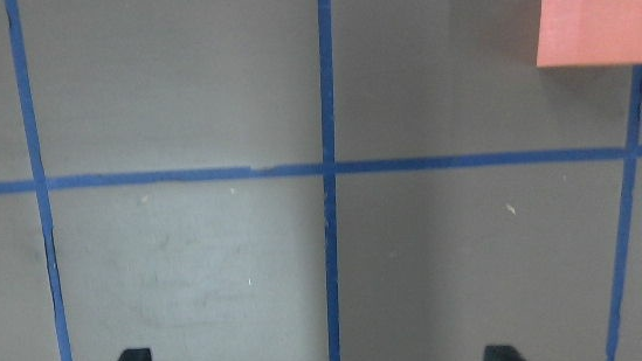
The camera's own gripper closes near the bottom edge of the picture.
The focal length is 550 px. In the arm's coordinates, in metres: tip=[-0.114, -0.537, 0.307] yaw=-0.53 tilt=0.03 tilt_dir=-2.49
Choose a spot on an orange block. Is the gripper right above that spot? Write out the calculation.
Orange block: at (591, 5)
Going straight down, the gripper lands at: (303, 187)
Error right in the picture: about 0.187 m
Error up in the picture: about 0.128 m
Picture right, in the arm's axes = (cos(yaw), sin(yaw)) = (cos(-0.53), sin(-0.53)) = (0.863, -0.506)
Picture up, in the arm's axes = (-sin(yaw), cos(yaw)) = (0.506, 0.863)
Move = error right * picture right + error up * picture up = 0.187 * (0.863, -0.506) + 0.128 * (0.506, 0.863) = (0.226, 0.016) m
Target = tip + move = (-0.114, -0.537) + (0.226, 0.016) = (0.112, -0.521) m
Length of the move = sqrt(0.226^2 + 0.016^2) = 0.227 m
Lined up (within 0.02 m)? 0.227 >= 0.02, so no
